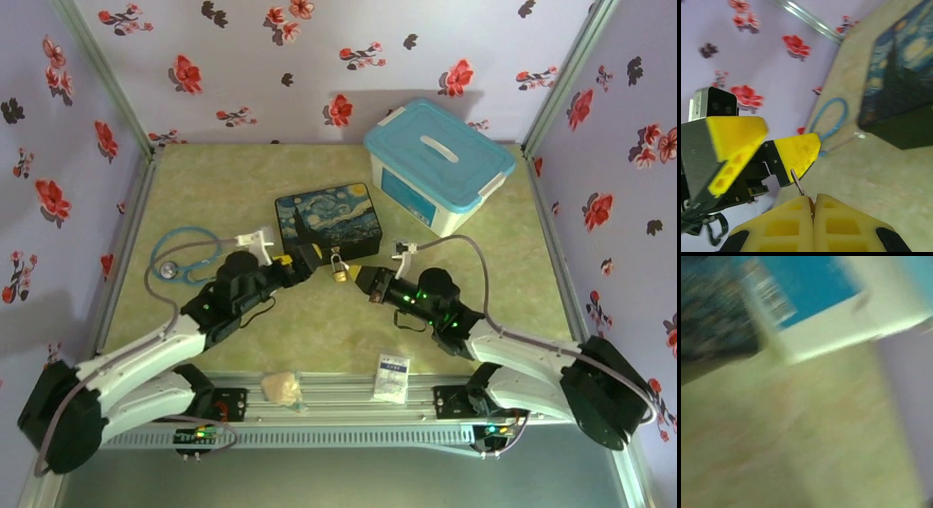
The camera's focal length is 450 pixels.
how much behind the surface at column 717, row 429 is the surface at column 765, row 300
Give it in centimeters. Round it. Reply in plain English.
With the surface at column 717, row 429 set to zero depth, the surface at column 765, row 300 sits at 9cm.
Find the distance between the surface at column 832, row 266 and the camera. Give it in centimeters. Round it. Reply in plain English.
The picture puts the surface at column 832, row 266 at a depth of 42cm.
Let me know the depth of the surface at column 824, row 261. Give it in centimeters. Round it. Reply in plain English.
The surface at column 824, row 261 has a depth from the camera of 41cm.
